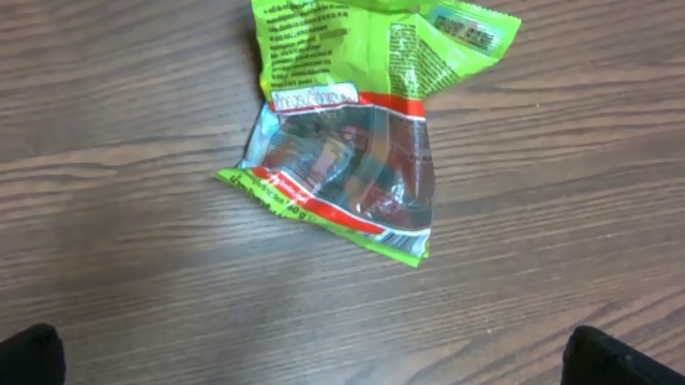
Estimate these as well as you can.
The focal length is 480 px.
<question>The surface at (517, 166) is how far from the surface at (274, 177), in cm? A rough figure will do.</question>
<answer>around 17 cm</answer>
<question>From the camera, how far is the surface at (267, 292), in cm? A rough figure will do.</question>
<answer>around 29 cm</answer>
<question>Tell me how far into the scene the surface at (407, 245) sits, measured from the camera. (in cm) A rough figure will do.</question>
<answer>around 28 cm</answer>
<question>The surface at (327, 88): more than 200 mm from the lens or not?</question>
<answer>yes</answer>
